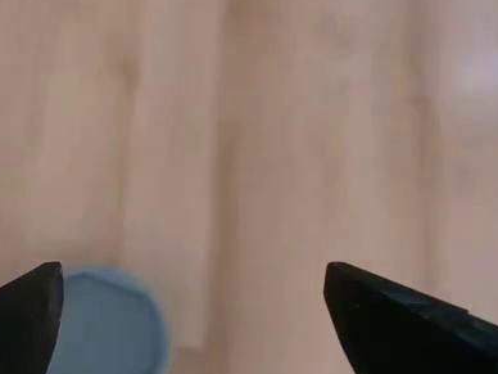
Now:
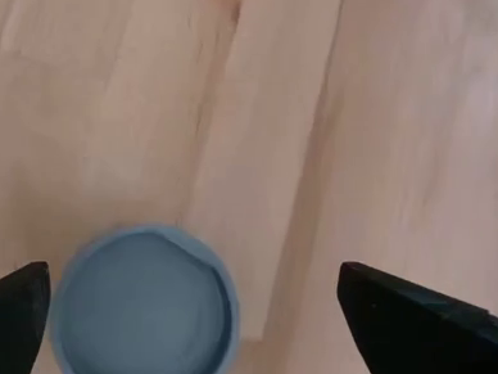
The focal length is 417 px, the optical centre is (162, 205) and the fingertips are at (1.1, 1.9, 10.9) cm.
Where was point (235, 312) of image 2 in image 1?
[162, 328]
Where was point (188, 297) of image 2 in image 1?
[123, 322]
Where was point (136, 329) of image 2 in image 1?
[86, 355]
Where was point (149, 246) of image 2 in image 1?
[85, 286]
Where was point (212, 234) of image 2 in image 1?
[145, 266]
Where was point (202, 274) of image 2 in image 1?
[131, 301]
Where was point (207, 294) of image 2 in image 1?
[139, 317]
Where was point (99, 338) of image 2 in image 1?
[56, 368]
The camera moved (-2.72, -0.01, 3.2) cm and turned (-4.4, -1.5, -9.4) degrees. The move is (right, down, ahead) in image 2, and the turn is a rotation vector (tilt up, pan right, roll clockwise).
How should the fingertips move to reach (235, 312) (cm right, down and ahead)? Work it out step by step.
Same point in image 1: (162, 328)
Lens distortion: small
Corrected for the turn = (162, 328) rotated by (4.4, 1.5, 9.4) degrees = (156, 293)
Disparity in x = 156 − 235 = -79 px
Pixels from centre = 156 − 162 = -6 px
Depth = (focal length × move right − pixels from centre × move ahead) ÷ disparity = (417 × (-2.72) − (-6) × 3.2) ÷ (-79) = (-1134.24 − (-19.2)) ÷ (-79) = -1115.04 ÷ (-79) = 14.1 cm
Right of the camera = (x − centre x) × depth ÷ focal length = (235 − 162) × 14.1 ÷ 417 = 2.5 cm
Down from the camera = (y − centre y) × depth ÷ focal length = (312 − 205) × 14.1 ÷ 417 = 3.6 cm
Offset = (right, down, depth) − fingertips = (2.5, 3.6, 14.1) − (1.1, 1.9, 10.9) = (1.4, 1.7, 3.2) cm
Between the fingers? no
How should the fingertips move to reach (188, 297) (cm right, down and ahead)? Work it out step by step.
Same point in image 1: (123, 322)
Lens distortion: small
Corrected for the turn = (123, 322) rotated by (4.4, 1.5, 9.4) degrees = (119, 281)
Disparity in x = 119 − 188 = -69 px
Pixels from centre = 119 − 162 = -43 px
Depth = (focal length × move right − pixels from centre × move ahead) ÷ disparity = (417 × (-2.72) − (-43) × 3.2) ÷ (-69) = (-1134.24 − (-137.6)) ÷ (-69) = -996.64 ÷ (-69) = 14.4 cm
Right of the camera = (x − centre x) × depth ÷ focal length = (188 − 162) × 14.4 ÷ 417 = 0.9 cm
Down from the camera = (y − centre y) × depth ÷ focal length = (297 − 205) × 14.4 ÷ 417 = 3.2 cm
Offset = (right, down, depth) − fingertips = (0.9, 3.2, 14.4) − (1.1, 1.9, 10.9) = (-0.2, 1.3, 3.5) cm
Between the fingers? no
